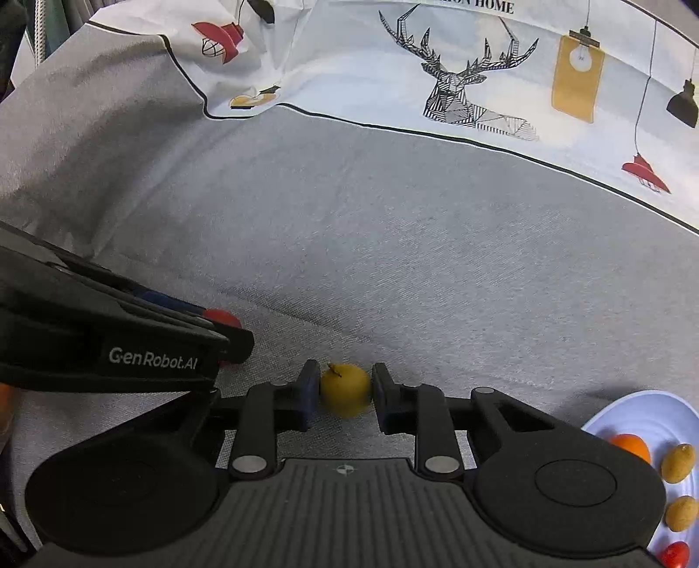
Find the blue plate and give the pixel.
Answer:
(647, 415)

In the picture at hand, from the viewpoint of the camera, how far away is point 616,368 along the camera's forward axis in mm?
158

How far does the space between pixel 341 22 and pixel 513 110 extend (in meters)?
0.24

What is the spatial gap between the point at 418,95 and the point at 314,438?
0.35m

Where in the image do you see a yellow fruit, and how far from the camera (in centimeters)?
(345, 390), 12.9 centimeters

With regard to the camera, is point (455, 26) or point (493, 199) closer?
point (493, 199)

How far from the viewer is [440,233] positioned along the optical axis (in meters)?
0.22

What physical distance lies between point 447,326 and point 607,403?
0.401ft

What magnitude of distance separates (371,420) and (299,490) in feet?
0.39

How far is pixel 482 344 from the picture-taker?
0.593 ft

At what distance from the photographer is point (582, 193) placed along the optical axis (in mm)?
228

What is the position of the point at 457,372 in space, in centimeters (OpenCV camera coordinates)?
(6.3, 4.5, 17.4)

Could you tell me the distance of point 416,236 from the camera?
0.719 ft

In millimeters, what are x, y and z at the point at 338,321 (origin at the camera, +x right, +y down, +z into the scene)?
(-4, 17, 194)

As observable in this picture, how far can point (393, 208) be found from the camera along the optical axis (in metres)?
0.23

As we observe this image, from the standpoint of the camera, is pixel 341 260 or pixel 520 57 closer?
pixel 341 260

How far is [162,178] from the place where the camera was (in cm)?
27.9

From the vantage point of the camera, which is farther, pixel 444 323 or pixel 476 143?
pixel 476 143

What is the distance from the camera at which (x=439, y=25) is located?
11.13 inches
